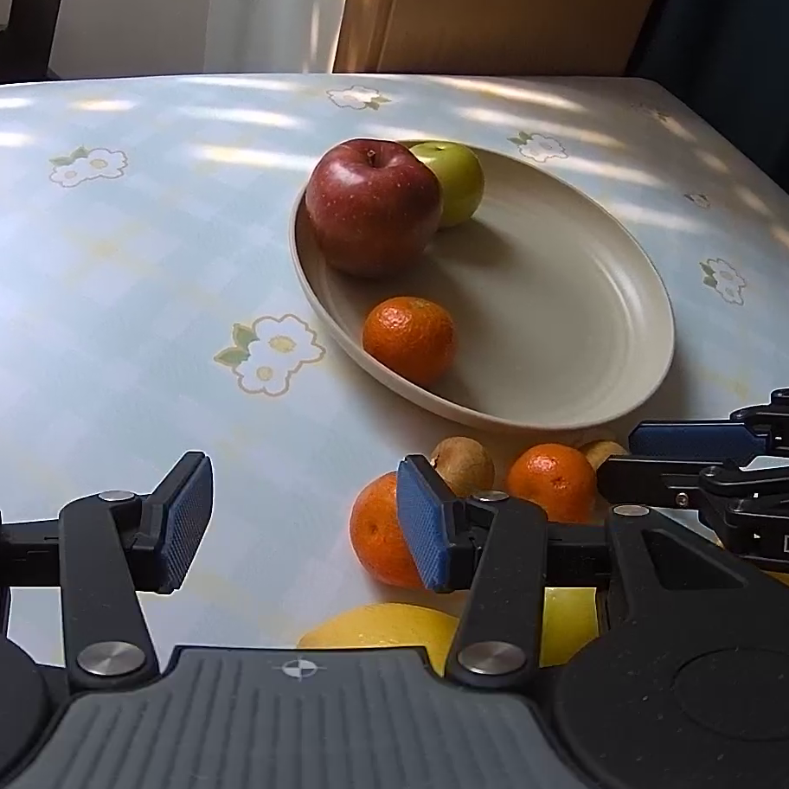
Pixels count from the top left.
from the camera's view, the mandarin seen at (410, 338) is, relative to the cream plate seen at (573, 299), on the left.
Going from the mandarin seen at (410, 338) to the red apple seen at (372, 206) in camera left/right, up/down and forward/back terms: 0.5 inches to the left, 2.1 inches up and 0.6 inches forward.
